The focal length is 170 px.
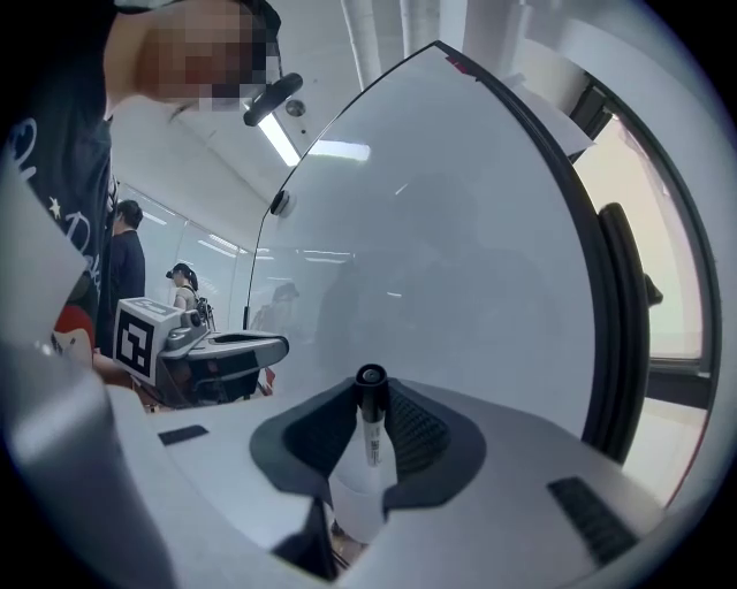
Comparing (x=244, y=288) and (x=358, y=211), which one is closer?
(x=358, y=211)

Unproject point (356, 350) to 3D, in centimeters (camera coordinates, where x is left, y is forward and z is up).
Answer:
(1.8, 21.6, -7.2)

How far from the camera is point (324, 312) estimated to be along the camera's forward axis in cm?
28.3

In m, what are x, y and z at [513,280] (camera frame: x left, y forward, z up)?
(-0.105, 0.107, 0.011)

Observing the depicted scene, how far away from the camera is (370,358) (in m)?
0.199

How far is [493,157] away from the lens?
0.117 metres

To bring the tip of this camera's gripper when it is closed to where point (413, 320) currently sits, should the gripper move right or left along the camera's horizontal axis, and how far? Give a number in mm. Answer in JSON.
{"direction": "right", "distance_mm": 49}

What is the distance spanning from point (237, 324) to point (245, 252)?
53.95 inches

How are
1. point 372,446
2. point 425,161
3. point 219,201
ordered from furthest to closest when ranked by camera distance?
point 219,201 → point 425,161 → point 372,446

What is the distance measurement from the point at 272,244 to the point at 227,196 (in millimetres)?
2898

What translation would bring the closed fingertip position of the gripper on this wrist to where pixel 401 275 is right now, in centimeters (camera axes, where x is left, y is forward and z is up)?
(-4.0, 7.6, 7.3)

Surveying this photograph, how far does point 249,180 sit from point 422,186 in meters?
3.643

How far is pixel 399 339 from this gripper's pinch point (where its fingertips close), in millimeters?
78

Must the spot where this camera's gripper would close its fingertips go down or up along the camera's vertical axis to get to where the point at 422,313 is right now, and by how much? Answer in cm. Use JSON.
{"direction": "up", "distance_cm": 3.5}

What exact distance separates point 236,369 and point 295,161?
7.660 feet

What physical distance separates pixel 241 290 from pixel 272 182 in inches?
80.98

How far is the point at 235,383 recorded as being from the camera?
0.153 metres

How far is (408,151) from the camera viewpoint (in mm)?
194

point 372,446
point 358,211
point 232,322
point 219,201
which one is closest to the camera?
point 372,446

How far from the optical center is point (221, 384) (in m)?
0.140

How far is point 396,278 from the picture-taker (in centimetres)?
18.6

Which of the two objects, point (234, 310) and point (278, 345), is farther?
point (234, 310)

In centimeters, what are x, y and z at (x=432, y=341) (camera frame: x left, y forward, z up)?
(-5.6, 14.9, -4.2)

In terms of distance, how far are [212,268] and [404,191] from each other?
331.0cm

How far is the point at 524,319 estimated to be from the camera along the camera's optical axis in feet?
0.324

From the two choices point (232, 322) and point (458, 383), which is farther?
point (232, 322)

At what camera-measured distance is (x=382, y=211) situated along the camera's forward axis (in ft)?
0.701
